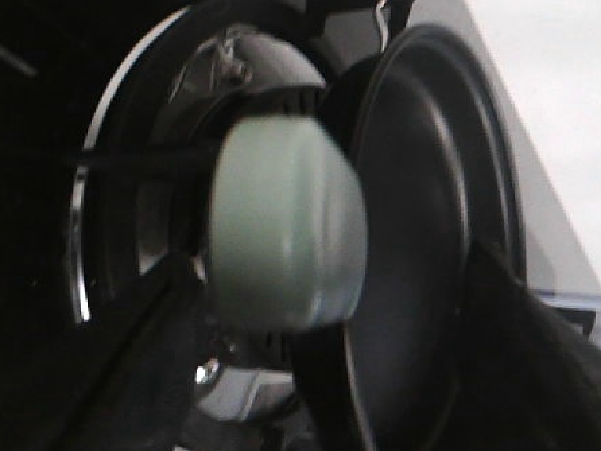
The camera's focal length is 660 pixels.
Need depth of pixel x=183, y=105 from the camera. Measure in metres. Approx. 0.218 metres
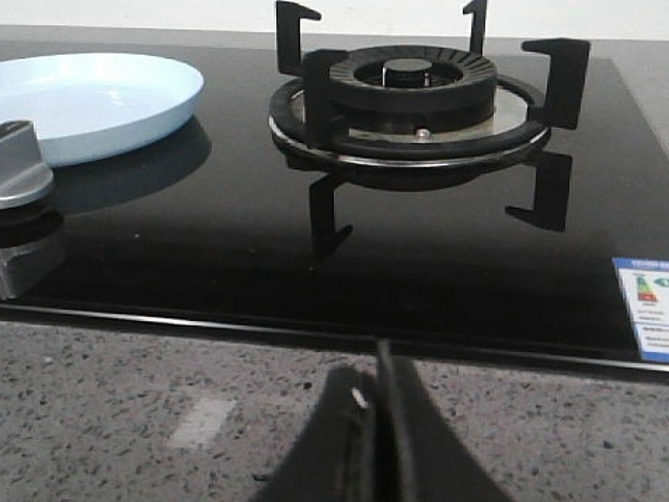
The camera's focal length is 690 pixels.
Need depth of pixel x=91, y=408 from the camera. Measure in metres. Approx. 0.222 metres
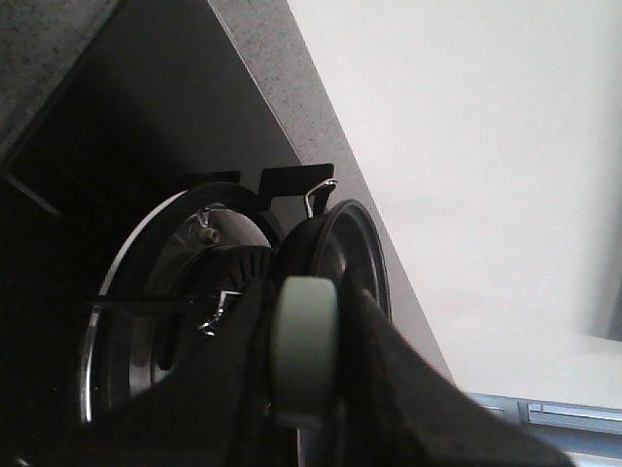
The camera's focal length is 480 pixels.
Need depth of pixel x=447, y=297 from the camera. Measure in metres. Approx. 0.772 metres
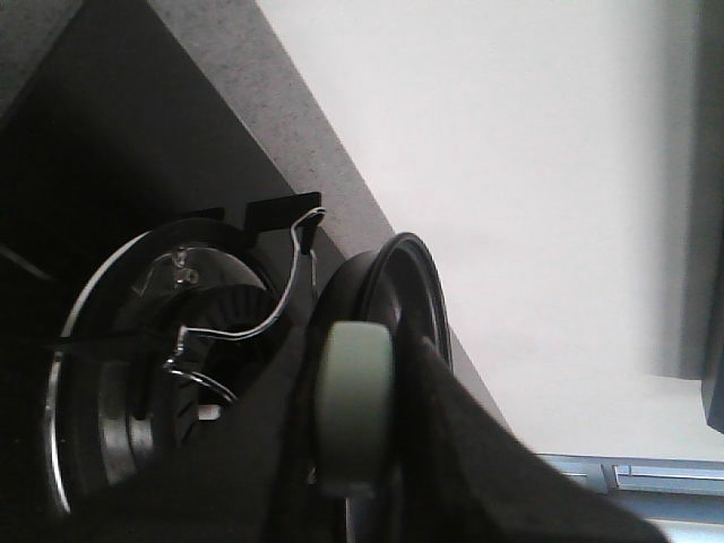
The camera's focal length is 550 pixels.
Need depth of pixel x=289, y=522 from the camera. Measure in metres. Approx. 0.070 metres
